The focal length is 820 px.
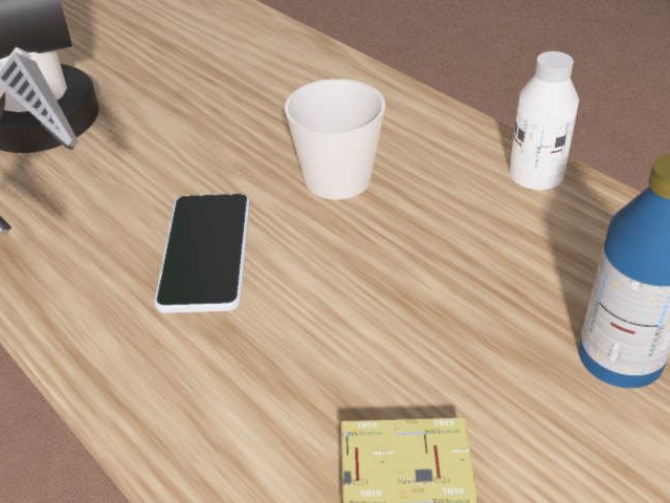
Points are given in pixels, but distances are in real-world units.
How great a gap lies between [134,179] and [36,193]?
9.4 cm

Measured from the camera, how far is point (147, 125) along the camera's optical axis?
868 millimetres

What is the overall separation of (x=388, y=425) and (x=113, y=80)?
58.0cm

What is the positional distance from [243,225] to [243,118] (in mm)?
184

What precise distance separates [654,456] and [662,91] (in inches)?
86.97

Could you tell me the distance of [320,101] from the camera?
77.2cm

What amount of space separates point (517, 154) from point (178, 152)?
13.17 inches

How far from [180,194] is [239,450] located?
29.7cm

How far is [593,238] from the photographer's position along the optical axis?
0.715 metres

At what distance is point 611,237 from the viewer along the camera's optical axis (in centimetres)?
53.5

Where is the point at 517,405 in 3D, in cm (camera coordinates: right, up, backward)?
(13.0, -10.9, -58.8)

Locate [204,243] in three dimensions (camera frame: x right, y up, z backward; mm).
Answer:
(-114, 7, -714)

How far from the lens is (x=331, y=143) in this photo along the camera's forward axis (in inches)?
27.90

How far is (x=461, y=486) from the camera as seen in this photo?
20.07 inches

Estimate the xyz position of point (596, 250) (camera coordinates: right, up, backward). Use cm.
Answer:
(22.2, 0.0, -70.3)

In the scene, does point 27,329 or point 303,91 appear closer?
point 27,329

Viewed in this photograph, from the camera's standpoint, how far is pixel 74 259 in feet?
2.352

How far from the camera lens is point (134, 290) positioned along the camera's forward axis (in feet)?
2.250

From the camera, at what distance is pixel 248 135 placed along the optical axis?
847 millimetres
